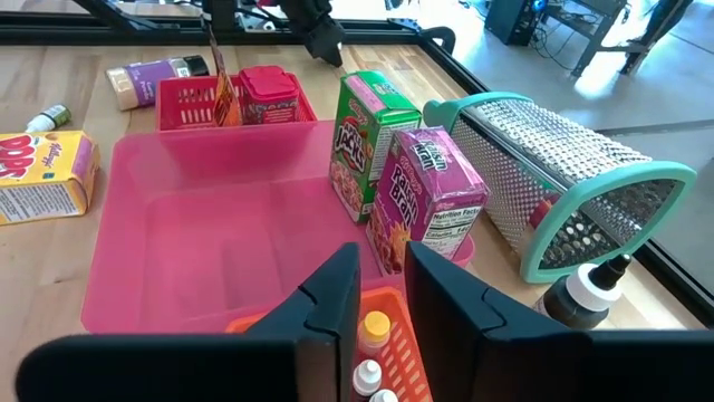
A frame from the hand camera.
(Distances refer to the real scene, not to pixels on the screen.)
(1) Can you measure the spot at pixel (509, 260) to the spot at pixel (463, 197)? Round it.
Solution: ~16 centimetres
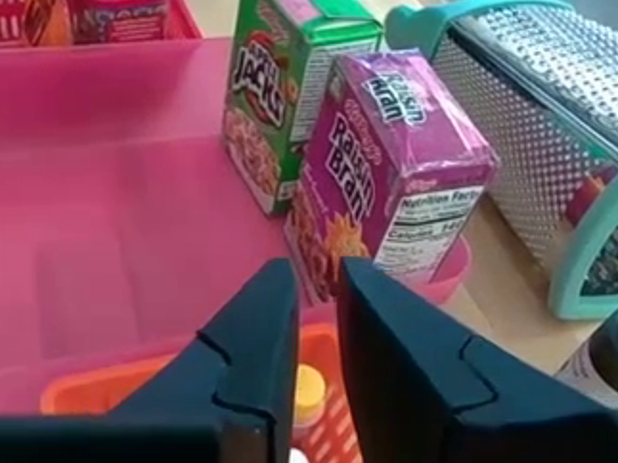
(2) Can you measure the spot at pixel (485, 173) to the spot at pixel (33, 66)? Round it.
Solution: ~24 centimetres
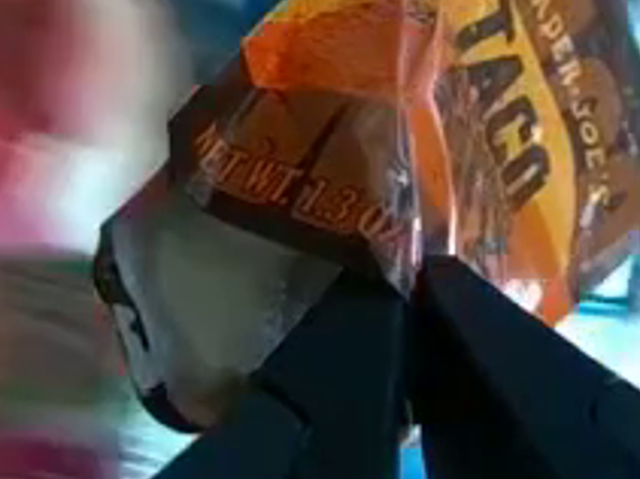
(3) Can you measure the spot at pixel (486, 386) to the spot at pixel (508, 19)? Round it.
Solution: ~6 centimetres
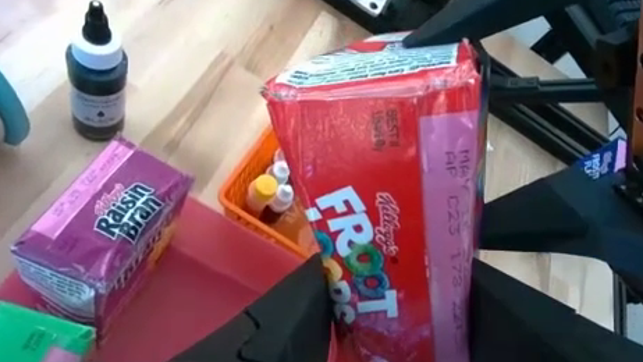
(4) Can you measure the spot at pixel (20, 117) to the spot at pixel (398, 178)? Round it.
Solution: ~27 centimetres
